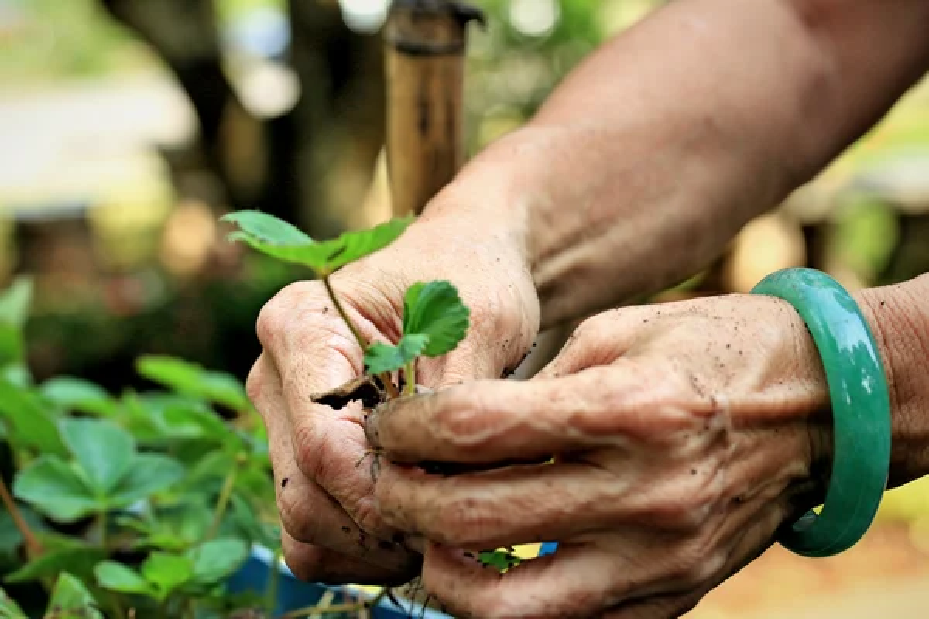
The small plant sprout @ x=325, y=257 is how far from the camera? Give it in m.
0.405
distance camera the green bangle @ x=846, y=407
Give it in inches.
17.2
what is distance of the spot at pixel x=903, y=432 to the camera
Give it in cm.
46.5
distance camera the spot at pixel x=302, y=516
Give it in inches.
19.0
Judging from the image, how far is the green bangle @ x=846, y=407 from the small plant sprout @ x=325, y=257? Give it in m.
0.142
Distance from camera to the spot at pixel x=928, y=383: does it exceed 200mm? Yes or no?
Yes.
